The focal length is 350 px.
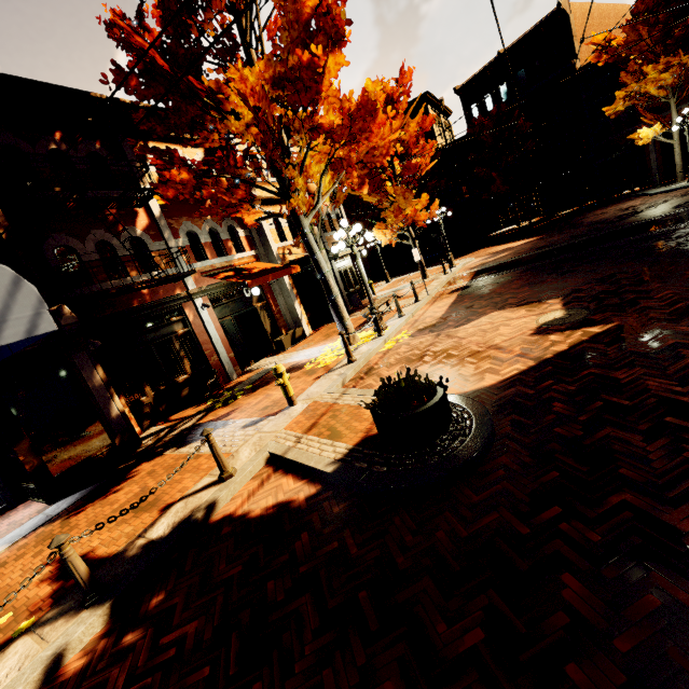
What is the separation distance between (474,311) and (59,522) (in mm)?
10626

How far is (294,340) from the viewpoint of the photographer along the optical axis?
14.6 m

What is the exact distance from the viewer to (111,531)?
5.23 m

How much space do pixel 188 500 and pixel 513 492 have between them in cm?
451

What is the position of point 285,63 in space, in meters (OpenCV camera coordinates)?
(-1.23, -5.81, 7.13)

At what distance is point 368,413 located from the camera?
19.3 ft

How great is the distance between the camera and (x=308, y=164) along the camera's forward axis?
29.1 feet

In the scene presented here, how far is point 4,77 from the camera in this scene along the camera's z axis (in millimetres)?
8276

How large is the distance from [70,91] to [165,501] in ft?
36.8

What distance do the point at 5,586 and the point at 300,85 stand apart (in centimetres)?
970

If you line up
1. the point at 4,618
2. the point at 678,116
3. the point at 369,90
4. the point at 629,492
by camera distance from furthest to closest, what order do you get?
the point at 678,116, the point at 369,90, the point at 4,618, the point at 629,492

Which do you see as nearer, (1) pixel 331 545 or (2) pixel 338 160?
(1) pixel 331 545

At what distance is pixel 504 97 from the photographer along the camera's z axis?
31382 millimetres

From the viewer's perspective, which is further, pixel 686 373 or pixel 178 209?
pixel 178 209

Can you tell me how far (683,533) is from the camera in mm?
2493

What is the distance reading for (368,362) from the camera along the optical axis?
905 cm

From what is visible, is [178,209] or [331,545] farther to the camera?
[178,209]

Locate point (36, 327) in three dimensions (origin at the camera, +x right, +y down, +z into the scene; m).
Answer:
(-3.84, -0.22, 4.30)

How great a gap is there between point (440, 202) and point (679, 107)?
62.3ft

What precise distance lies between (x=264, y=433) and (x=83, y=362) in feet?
16.1

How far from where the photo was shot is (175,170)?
7595 mm

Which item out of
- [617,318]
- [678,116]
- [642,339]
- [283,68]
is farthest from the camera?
[678,116]

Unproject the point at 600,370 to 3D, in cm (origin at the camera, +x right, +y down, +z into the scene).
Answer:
(360, 36, 486)
